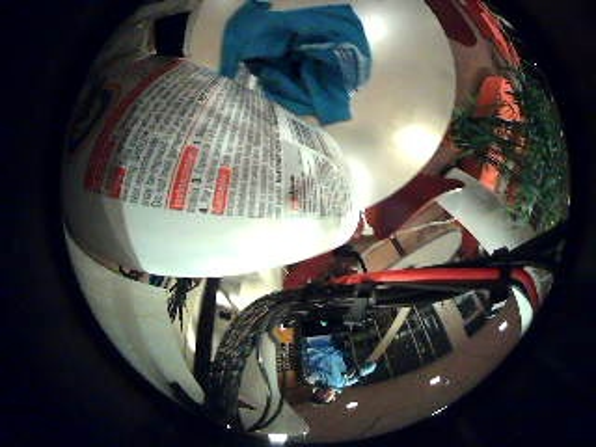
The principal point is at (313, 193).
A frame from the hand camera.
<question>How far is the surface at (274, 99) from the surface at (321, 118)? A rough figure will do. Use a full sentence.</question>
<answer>Measured in 3D, the distance from the surface at (274, 99) to the surface at (321, 118) is 10cm.</answer>
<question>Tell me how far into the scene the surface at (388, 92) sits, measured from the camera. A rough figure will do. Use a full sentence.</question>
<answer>From where the picture was taken, the surface at (388, 92) is about 28cm away.</answer>
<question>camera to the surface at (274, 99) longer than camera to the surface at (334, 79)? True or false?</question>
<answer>true</answer>
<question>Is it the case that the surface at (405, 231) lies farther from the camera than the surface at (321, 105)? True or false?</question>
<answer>true</answer>
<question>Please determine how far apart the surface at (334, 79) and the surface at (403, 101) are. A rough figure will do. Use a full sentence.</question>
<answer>Between the surface at (334, 79) and the surface at (403, 101), the distance is 21cm.</answer>
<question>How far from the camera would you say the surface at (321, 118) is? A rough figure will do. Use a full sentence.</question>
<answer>From where the picture was taken, the surface at (321, 118) is about 25cm away.</answer>
